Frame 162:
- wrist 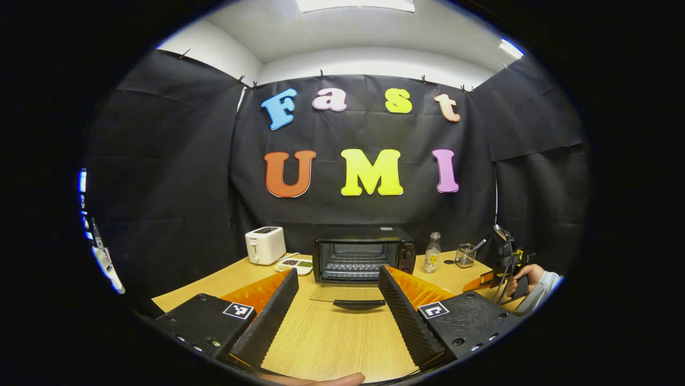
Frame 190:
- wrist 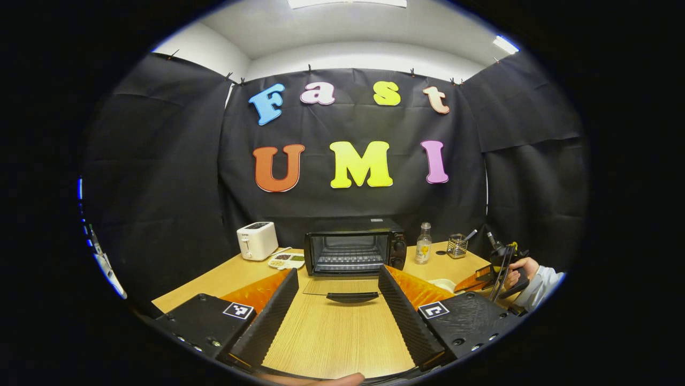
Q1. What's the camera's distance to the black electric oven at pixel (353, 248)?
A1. 71.9 cm

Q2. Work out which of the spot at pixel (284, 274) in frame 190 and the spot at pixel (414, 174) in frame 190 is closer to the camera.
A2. the spot at pixel (284, 274) in frame 190

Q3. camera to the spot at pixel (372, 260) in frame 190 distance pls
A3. 59.2 cm

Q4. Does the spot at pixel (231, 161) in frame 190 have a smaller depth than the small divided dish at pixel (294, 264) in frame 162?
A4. no

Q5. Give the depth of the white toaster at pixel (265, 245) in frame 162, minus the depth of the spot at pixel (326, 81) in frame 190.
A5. -25.7 cm

